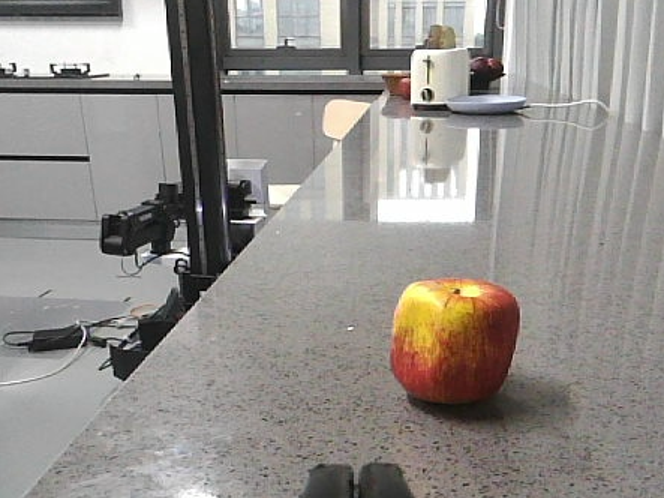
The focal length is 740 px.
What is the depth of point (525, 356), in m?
0.483
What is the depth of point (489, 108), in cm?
207.1
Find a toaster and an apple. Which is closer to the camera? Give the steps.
Toaster: pixel (441, 75), depth: about 221.9 cm
Apple: pixel (453, 342), depth: about 38.6 cm
Depths: 38.6 < 221.9
Closer: apple
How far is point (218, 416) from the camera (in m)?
0.407
